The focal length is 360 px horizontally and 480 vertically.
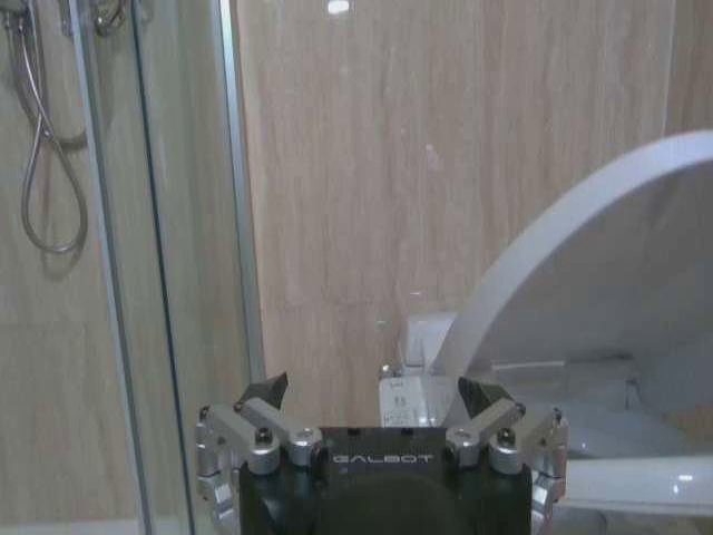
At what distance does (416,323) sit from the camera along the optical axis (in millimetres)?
825

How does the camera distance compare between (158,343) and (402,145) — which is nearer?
(158,343)

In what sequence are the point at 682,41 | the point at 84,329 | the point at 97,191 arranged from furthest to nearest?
the point at 84,329, the point at 682,41, the point at 97,191

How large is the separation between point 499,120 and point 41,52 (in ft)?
3.685

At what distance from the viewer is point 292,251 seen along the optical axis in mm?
947

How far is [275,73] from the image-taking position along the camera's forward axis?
0.888 meters

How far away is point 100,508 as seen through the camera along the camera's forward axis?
1025 millimetres

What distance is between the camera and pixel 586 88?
89.3 centimetres

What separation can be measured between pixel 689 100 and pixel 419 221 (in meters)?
0.663

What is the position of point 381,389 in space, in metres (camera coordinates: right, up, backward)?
(0.039, -0.182, -0.743)

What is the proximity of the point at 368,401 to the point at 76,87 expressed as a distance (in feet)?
3.106

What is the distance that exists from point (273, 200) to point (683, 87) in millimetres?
1021

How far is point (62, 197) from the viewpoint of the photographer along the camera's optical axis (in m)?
0.917

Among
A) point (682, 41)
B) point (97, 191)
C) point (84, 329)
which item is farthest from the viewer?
point (84, 329)

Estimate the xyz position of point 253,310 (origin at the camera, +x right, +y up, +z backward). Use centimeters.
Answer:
(-29.1, -7.6, -95.2)

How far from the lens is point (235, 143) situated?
886mm

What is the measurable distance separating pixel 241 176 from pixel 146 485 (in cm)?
54.8

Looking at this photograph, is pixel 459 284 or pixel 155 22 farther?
pixel 459 284

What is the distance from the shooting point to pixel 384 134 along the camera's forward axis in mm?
904

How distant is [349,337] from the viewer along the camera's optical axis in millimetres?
980

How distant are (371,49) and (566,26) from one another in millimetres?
482

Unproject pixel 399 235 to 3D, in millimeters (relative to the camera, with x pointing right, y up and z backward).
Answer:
(96, 72, -941)

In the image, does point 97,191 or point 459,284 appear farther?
point 459,284
